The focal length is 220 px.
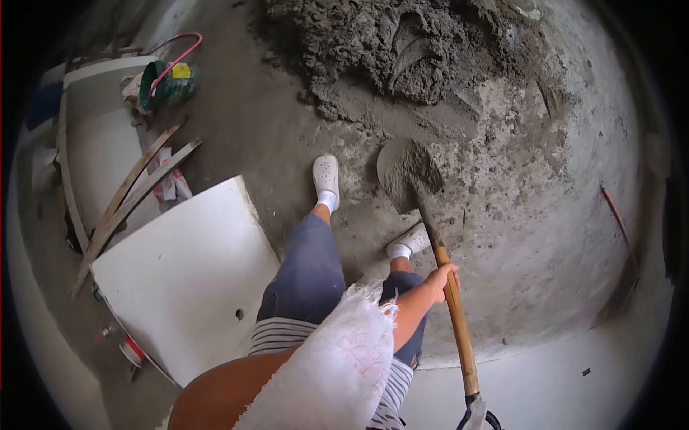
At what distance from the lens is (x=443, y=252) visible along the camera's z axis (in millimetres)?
553

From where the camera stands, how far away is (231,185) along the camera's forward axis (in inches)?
39.91

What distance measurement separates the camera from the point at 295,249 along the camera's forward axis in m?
0.55

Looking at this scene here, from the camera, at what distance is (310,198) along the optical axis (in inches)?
41.82

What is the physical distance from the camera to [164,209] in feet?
4.94

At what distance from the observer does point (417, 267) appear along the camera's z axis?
101.9cm

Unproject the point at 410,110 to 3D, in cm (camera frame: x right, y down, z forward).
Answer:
(25.0, -45.3, 73.1)

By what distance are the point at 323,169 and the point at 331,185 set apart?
0.242 feet

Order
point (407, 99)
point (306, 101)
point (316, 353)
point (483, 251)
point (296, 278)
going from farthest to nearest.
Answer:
point (483, 251) → point (306, 101) → point (407, 99) → point (296, 278) → point (316, 353)

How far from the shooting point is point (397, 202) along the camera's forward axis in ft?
2.50

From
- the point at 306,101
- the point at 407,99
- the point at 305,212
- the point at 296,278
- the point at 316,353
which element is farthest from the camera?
the point at 305,212

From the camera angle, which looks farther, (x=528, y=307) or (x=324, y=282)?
(x=528, y=307)

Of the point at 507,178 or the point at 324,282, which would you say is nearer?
the point at 324,282

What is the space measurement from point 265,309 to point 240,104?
1.01 metres

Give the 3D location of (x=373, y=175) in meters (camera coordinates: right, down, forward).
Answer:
(0.122, -0.224, 0.900)

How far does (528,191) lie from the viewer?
27.51 inches

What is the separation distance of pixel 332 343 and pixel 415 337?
44.0 cm

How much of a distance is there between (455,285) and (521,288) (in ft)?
2.81

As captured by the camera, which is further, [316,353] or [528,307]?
[528,307]

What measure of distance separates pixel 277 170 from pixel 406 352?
974 mm

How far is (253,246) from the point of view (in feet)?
3.60

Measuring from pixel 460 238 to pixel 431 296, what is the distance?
56.6 cm

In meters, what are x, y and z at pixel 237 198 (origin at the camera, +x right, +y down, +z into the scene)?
(-0.552, -0.155, 1.038)
